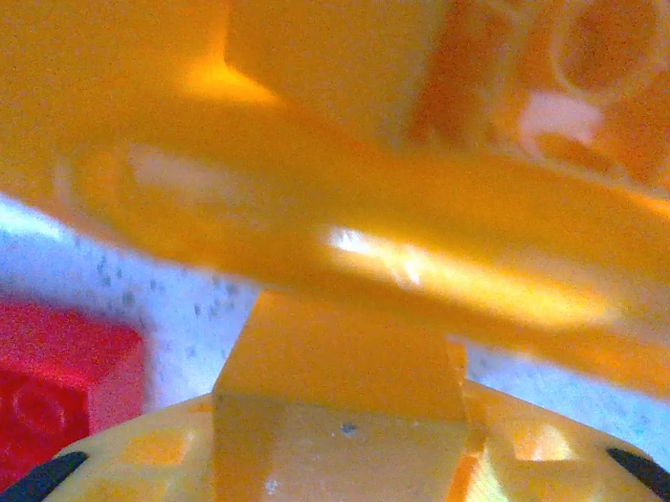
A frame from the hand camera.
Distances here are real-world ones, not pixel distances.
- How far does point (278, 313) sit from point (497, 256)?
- ~4.6 cm
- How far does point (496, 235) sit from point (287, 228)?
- ~4.4 cm
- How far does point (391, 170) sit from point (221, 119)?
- ~3.7 cm
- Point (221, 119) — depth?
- ~8.5 cm
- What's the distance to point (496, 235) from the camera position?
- ~8.5 cm
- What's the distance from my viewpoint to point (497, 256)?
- ~8.5 cm
